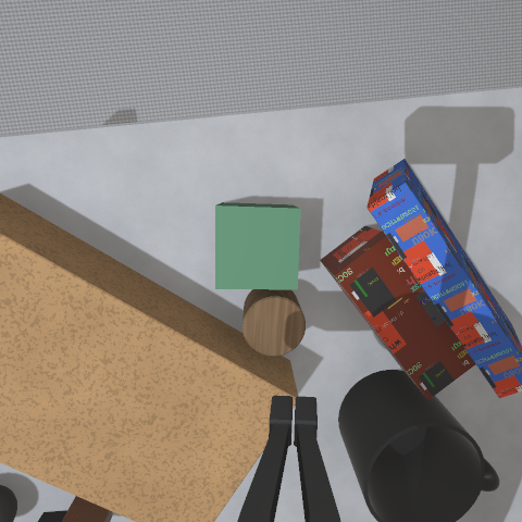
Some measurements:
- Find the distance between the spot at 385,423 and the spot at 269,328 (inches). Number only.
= 4.3
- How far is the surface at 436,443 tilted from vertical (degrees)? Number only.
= 0
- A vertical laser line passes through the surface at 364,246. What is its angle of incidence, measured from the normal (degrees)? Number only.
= 89
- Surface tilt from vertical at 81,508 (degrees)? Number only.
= 0
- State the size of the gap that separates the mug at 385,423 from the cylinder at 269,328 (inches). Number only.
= 3.2
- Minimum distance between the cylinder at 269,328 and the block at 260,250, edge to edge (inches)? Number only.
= 0.3
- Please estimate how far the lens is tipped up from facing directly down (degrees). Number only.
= 11
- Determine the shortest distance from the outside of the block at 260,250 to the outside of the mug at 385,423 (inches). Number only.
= 4.7
